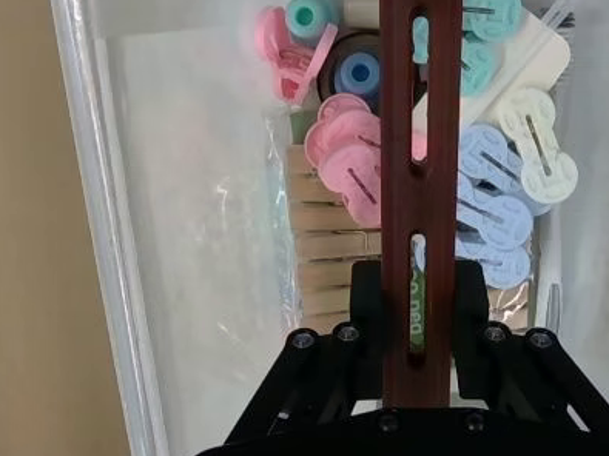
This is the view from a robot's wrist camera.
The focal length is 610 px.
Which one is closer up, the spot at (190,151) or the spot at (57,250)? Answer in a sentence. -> Looking at the spot at (190,151) and the spot at (57,250), the camera sits closer to the spot at (190,151).
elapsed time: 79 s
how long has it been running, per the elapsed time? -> 79 s
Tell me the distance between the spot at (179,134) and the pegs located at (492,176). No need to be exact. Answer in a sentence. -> A straight line from the spot at (179,134) to the pegs located at (492,176) would be 175 mm long.
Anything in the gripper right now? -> Yes, it looks to be holding a long dark reddish-brown piece with slots cut through it.
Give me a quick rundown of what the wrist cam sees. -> A black gripper is over a clear plastic bin, with a dark reddish-brown slotted piece between its jaws. Below it are pastel plastic clips in pink, blue, cream and teal, plus a row of wooden pieces in clear packaging. A plain tan surface shows along the left side.
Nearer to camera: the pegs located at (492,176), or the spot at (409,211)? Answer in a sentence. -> When the pegs located at (492,176) and the spot at (409,211) are compared by distance to the camera, the closer is the spot at (409,211).
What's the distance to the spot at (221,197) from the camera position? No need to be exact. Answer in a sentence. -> The spot at (221,197) sits 363 mm from the camera.
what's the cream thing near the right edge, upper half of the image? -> It's a cream plastic clip with rounded ends and a slot down the middle.
